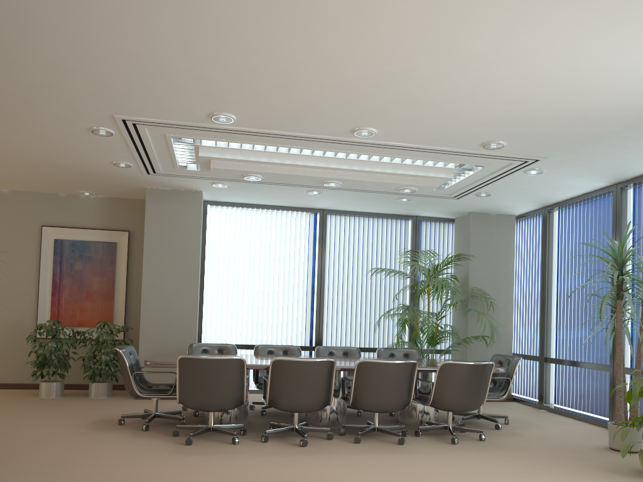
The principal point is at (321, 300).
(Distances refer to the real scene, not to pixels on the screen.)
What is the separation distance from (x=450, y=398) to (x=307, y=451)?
161 cm

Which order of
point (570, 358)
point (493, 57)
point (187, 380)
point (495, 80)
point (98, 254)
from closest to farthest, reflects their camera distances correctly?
point (493, 57)
point (495, 80)
point (187, 380)
point (570, 358)
point (98, 254)

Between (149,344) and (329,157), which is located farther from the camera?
(149,344)

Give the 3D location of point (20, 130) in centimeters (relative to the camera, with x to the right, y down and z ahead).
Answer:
(-305, -172, 562)

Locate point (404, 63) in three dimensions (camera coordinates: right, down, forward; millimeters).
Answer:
(582, -1652, 3872)

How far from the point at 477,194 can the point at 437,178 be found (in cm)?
132

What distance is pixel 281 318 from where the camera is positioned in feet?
29.7

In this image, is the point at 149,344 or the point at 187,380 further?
the point at 149,344

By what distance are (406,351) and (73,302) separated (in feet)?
16.9

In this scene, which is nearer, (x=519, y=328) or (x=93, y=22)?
(x=93, y=22)

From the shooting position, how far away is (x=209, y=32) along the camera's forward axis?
3.54 metres

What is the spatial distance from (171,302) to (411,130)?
442cm

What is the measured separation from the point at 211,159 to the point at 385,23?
10.4 ft

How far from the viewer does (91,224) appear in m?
8.70

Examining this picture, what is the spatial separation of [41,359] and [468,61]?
6.53 meters

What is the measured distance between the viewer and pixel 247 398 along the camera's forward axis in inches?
225

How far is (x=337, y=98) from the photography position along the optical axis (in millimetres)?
4520

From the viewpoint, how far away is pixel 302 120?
5067mm

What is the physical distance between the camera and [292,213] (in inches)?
360

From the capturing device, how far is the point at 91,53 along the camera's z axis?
3.89 m

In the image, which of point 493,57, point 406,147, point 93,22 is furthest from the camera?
point 406,147

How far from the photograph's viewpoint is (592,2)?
10.1ft

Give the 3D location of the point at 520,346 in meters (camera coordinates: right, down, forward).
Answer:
(3.29, 0.77, 9.16)
